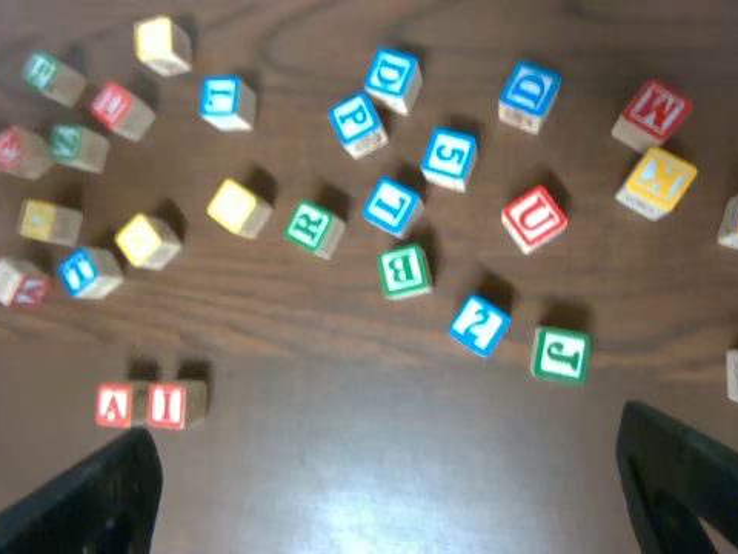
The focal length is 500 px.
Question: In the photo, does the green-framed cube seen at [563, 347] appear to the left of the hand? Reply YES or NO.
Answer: NO

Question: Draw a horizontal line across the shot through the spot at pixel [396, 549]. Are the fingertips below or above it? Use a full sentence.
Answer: In the shot, the fingertips are above the spot at pixel [396, 549].

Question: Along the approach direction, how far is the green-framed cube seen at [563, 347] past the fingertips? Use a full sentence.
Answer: The remaining forward travel before the fingers are even with the green-framed cube seen at [563, 347] is 18.8 centimetres.

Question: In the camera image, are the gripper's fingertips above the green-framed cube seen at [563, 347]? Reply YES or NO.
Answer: NO.

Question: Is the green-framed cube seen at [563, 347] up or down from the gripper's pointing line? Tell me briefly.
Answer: The gripper should go down.

